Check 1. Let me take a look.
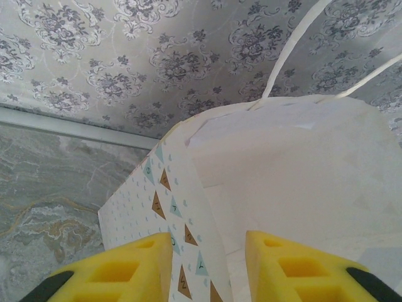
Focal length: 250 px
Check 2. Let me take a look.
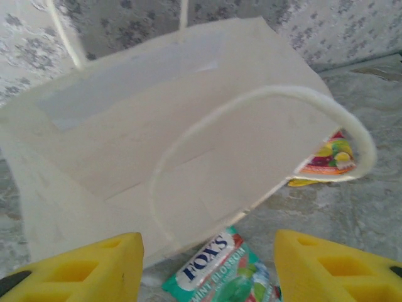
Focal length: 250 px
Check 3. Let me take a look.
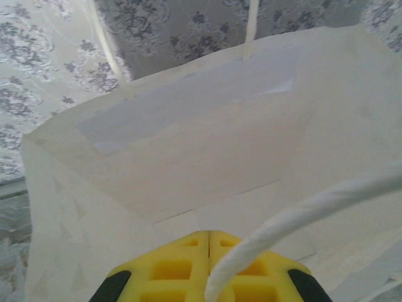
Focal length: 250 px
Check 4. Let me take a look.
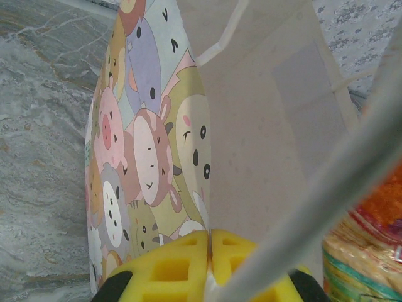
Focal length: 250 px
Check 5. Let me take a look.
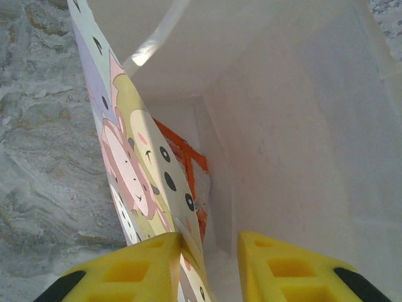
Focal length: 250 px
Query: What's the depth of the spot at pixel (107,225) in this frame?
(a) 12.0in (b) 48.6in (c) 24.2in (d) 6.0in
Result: (a) 12.0in
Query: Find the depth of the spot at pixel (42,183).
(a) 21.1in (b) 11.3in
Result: (b) 11.3in
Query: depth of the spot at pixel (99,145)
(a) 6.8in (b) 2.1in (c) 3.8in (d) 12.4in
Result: (d) 12.4in
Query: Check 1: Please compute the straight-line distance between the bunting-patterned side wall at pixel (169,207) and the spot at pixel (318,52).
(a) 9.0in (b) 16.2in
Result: (a) 9.0in
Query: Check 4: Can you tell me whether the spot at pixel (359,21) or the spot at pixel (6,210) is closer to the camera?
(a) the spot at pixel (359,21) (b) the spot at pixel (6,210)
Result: (b) the spot at pixel (6,210)
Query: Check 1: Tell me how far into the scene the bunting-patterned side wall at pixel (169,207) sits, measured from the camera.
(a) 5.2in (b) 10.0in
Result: (a) 5.2in
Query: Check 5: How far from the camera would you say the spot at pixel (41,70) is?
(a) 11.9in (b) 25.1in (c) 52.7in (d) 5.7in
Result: (a) 11.9in
